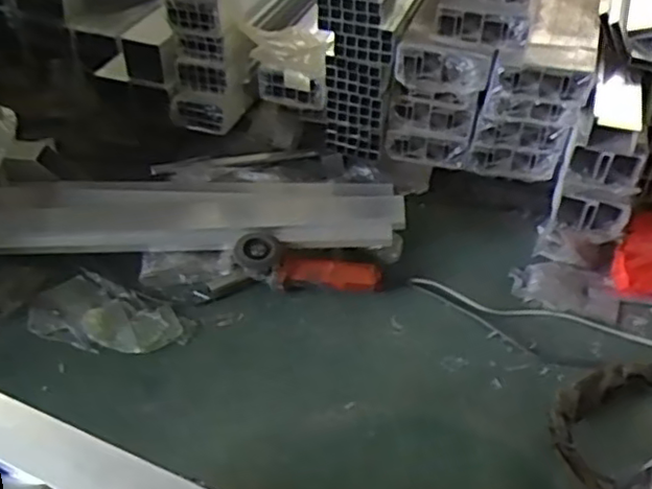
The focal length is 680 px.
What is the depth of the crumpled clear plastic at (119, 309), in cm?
131.8
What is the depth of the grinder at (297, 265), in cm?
134.7
